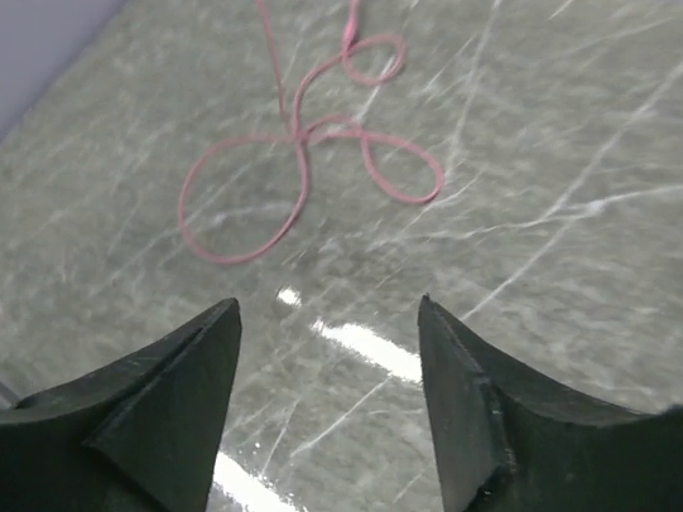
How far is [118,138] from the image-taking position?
64.2 centimetres

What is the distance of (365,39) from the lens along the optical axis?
610mm

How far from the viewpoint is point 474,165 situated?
1.648 feet

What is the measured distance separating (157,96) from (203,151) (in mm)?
133

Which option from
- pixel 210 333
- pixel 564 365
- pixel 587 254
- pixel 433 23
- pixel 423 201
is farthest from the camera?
pixel 433 23

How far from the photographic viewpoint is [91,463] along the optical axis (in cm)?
6.5

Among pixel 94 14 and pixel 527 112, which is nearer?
pixel 527 112

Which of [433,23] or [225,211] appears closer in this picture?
[225,211]

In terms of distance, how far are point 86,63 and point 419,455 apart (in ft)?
2.31

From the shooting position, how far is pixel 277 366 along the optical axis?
46.4 cm

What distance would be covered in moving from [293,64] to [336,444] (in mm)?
451

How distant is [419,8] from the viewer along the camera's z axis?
611mm

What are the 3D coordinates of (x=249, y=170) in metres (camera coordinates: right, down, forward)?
(-0.105, -0.098, 0.568)

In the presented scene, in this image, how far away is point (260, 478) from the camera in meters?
0.43

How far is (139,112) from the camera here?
0.65 m

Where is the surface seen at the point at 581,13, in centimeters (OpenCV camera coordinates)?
(27.0, -27.4, 54.9)

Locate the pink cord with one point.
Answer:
(298, 157)

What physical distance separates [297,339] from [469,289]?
166mm
